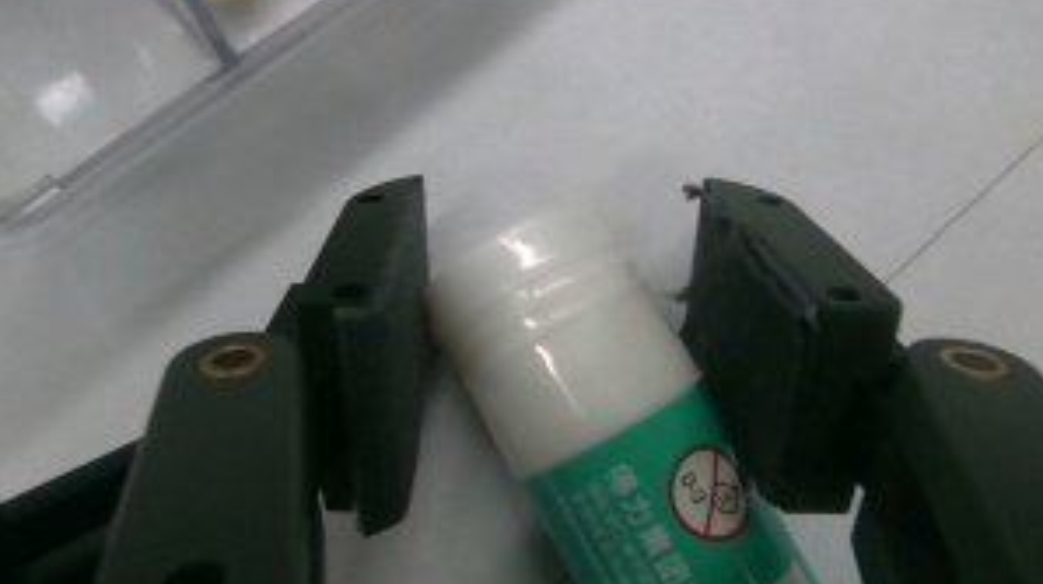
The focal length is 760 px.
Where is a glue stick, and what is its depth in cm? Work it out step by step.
Location: (624, 435)
Endpoints: (565, 558), (738, 459)
Apparent span = √((738 − 565)² + (558 − 459)²) = 199 px
Actual span ≈ 2.3 cm
Depth = focal length × actual span / apparent span = 760 × 2.3 / 199 = 8.8 cm
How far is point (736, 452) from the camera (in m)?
0.084
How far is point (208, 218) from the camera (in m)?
0.109
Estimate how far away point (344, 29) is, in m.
0.116
